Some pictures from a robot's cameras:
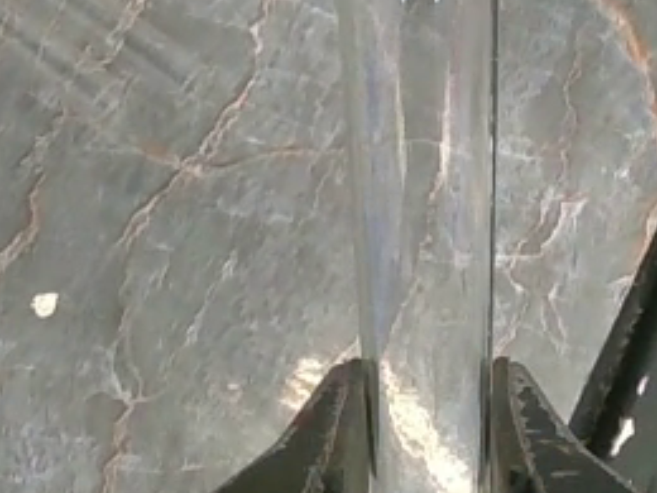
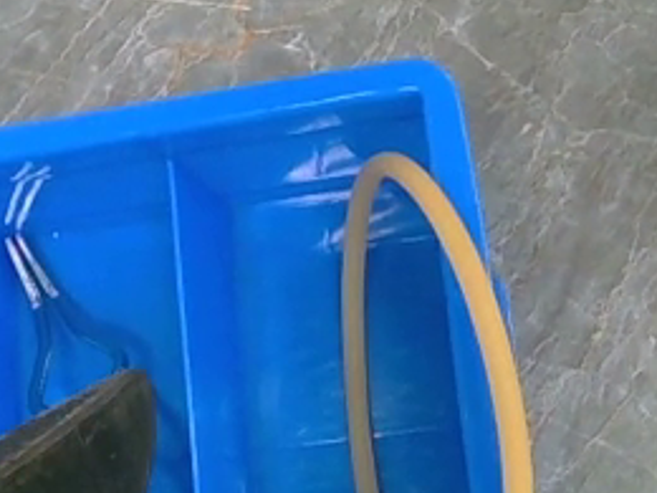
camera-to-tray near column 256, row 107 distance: 28 cm
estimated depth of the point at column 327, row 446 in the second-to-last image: 11 cm
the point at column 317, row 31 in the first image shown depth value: 32 cm
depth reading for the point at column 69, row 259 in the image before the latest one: 29 cm
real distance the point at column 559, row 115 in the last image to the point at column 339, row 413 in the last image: 13 cm
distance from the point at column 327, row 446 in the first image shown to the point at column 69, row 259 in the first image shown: 19 cm
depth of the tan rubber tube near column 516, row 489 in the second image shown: 23 cm
